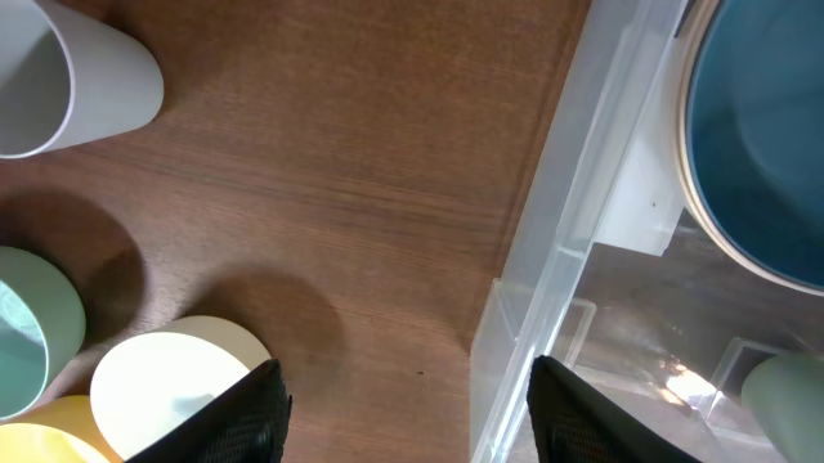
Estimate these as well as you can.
### How far is the blue bowl located at <756, 84> from my fingertips? (in centimetres) A rough figure will do.
Something like 26 centimeters.

### Along the approach axis only, how far from the fingertips to the mint cup located at <41, 308>? (in centimetres) A rough figure will do.
14 centimeters from the fingertips.

### how far is the mint cup located at <41, 308> off the gripper centerline, left or right? (in centimetres) A rough figure will do.
24 centimeters to the left.

